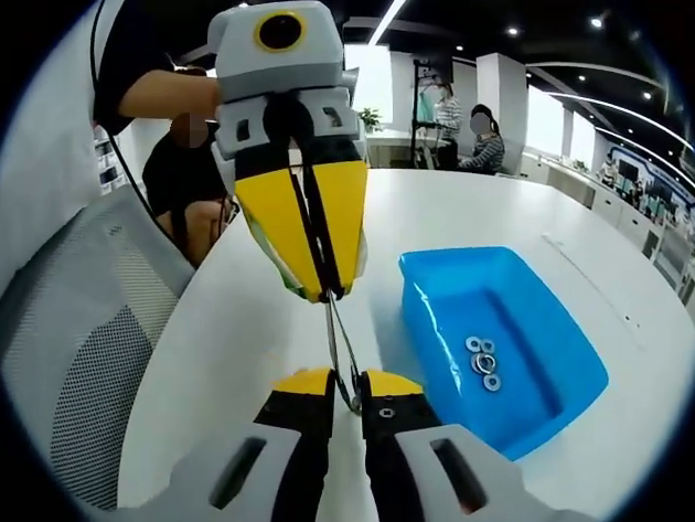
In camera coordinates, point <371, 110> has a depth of one hundred five inches.
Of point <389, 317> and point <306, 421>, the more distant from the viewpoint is point <389, 317>.
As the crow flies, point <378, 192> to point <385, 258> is ten inches.
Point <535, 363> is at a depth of five inches.
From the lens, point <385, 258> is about eleven inches away.
